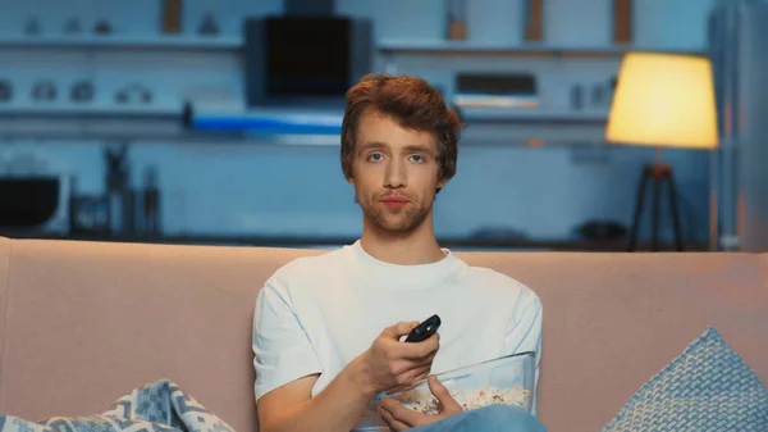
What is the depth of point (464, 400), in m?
2.236
